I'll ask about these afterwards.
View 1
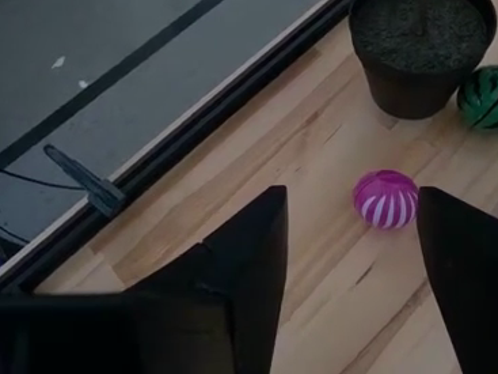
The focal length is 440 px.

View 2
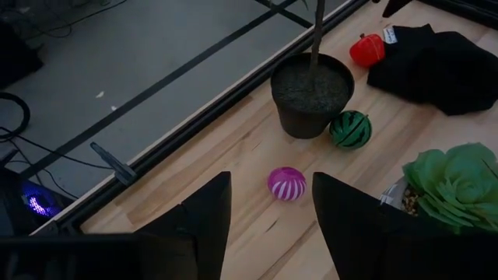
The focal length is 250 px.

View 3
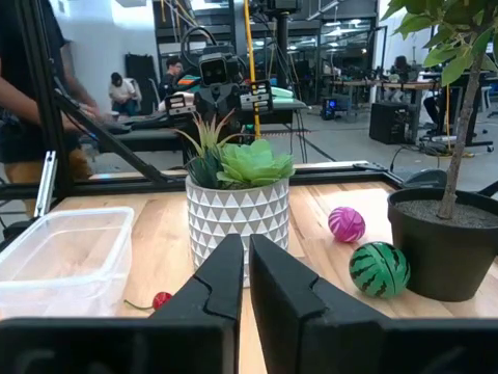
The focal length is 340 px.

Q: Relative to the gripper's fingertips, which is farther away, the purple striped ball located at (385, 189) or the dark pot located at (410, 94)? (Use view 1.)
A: the dark pot
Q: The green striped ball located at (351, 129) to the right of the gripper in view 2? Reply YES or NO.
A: YES
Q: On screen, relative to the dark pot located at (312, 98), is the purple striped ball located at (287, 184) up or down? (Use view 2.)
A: down
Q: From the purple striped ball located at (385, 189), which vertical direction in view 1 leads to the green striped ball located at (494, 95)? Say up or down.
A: up
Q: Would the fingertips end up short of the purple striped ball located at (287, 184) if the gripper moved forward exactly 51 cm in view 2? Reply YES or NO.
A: NO
